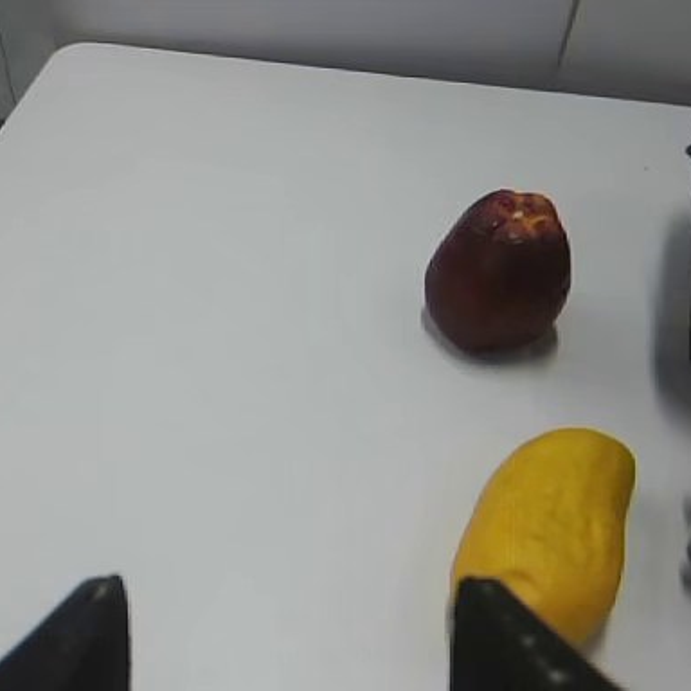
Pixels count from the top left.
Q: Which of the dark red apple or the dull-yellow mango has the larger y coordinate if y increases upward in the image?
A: the dark red apple
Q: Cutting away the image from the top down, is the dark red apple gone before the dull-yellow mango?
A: yes
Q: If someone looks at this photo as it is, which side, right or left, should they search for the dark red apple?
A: right
